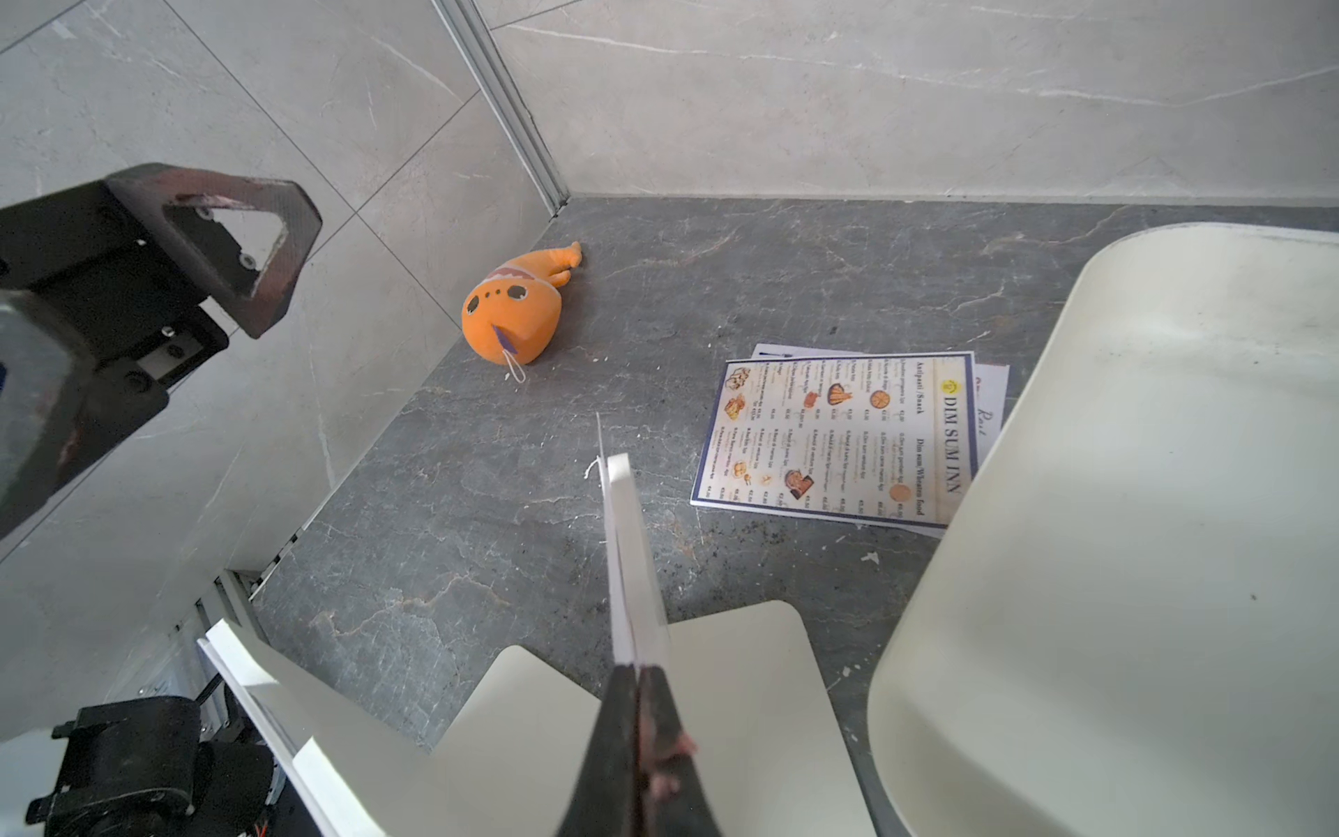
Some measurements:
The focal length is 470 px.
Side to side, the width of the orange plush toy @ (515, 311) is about 9.3 cm.
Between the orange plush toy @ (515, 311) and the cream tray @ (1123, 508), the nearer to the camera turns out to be the cream tray.
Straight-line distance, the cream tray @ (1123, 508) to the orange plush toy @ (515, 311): 52.1 cm.
